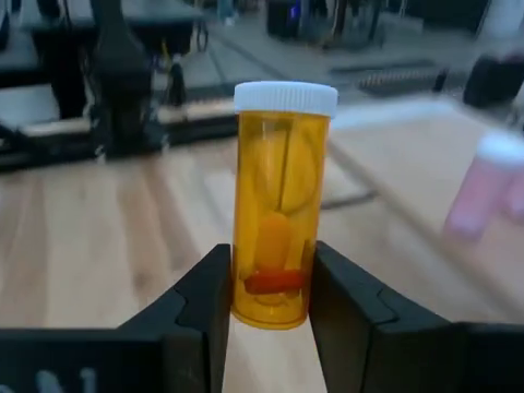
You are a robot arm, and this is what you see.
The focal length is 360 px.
For a two-finger grasp, how wide is the orange bottle?
A. 1.7in B. 0.9in
Answer: B. 0.9in
how long is the orange bottle
A. 2.5in B. 5.5in
Answer: A. 2.5in
Estimate the camera's range to the orange bottle.
A. 7.4in B. 3.6in
Answer: B. 3.6in
